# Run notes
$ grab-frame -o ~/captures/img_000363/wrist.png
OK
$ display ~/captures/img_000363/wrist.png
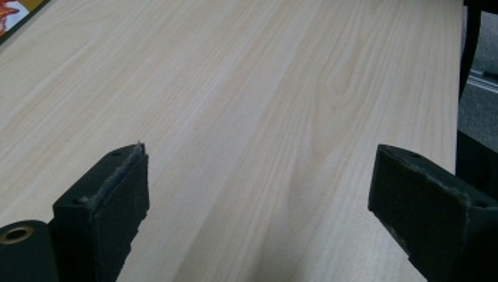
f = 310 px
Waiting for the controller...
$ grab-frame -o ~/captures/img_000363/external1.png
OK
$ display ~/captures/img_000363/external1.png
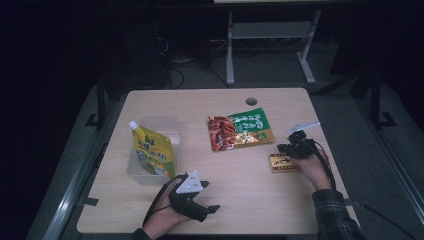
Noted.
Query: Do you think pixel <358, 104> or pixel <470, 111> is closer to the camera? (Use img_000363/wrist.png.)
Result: Pixel <358, 104>
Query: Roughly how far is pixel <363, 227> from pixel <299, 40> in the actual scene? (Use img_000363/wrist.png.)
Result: Roughly 13.2 cm
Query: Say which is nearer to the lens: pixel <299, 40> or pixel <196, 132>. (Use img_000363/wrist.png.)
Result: Pixel <196, 132>
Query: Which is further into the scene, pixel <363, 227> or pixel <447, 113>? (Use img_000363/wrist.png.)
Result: Pixel <447, 113>
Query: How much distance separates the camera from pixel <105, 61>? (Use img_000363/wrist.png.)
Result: Roughly 18.5 cm
